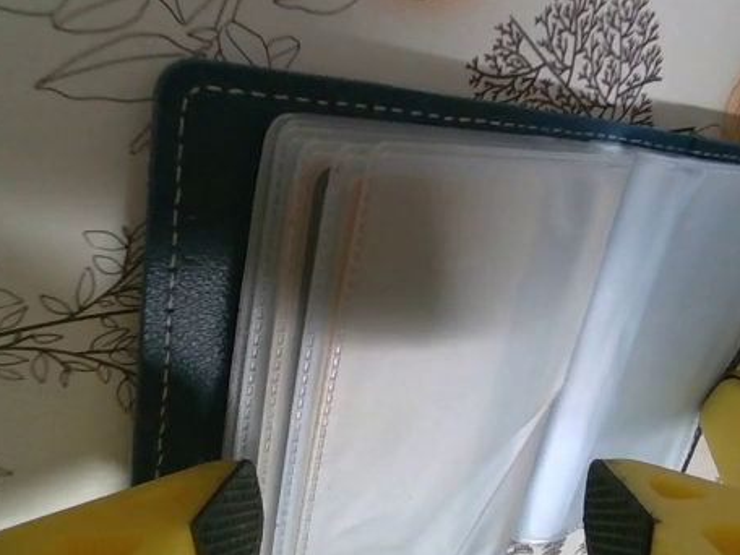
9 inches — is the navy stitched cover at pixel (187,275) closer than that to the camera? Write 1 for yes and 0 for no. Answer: 1
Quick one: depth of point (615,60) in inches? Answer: about 4.4 inches
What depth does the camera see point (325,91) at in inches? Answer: about 3.4 inches
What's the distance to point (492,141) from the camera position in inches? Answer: about 3.7 inches
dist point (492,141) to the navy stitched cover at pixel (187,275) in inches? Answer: about 1.9 inches
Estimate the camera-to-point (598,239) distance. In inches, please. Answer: about 4.4 inches
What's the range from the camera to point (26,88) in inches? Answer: about 2.9 inches
